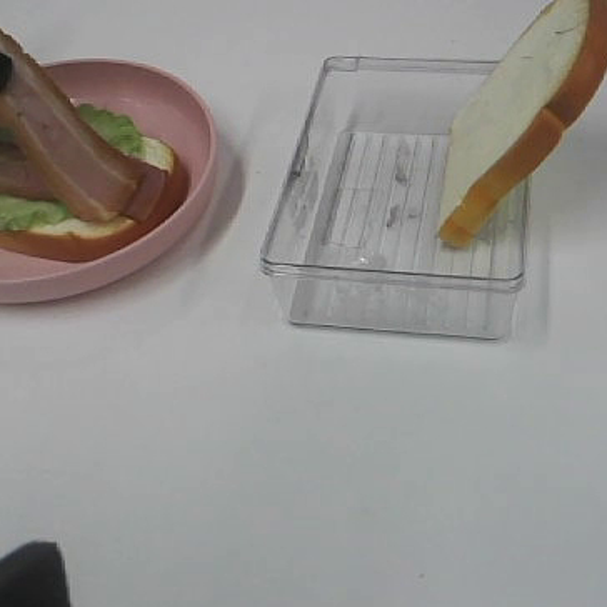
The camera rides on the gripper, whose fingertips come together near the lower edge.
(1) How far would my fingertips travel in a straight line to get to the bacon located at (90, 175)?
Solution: 409 mm
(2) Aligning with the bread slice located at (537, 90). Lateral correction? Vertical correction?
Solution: right: 89 mm and up: 53 mm
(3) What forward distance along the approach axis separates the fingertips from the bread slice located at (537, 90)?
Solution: 337 mm
